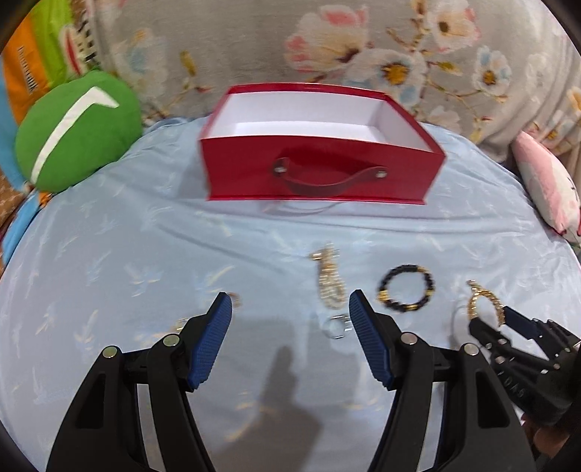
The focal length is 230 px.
From the lens, pixel (389, 91) is about 44.5 centimetres away.
The estimated depth of pixel (291, 116) from the camera is 44.2 centimetres.
Seen from the camera, pixel (376, 100) lies at a depth of 40.5 centimetres.
Between pixel (273, 215) and pixel (259, 98), the greater distance from the camera belongs to pixel (259, 98).
Pixel (471, 228) has a depth from the camera of 28.9 centimetres.
